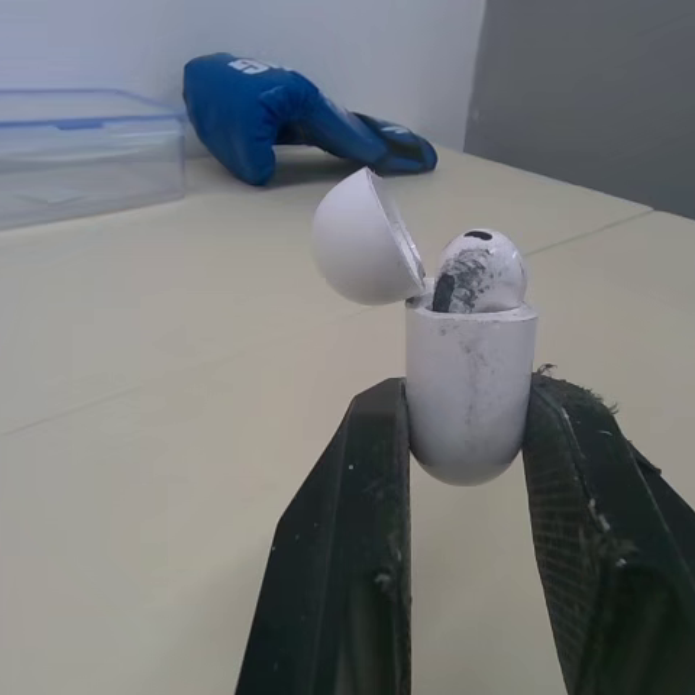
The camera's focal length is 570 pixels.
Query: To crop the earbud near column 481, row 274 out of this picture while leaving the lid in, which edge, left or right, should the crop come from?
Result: right
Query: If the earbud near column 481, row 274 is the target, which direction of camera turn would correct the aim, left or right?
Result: right
